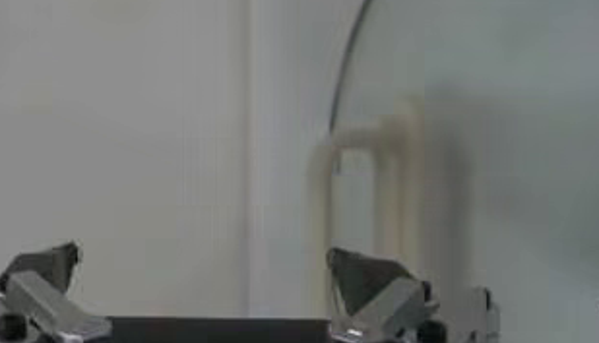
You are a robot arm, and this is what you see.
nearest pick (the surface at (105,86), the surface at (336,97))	The surface at (336,97)
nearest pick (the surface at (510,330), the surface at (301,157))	The surface at (510,330)
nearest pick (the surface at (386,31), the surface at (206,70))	The surface at (386,31)
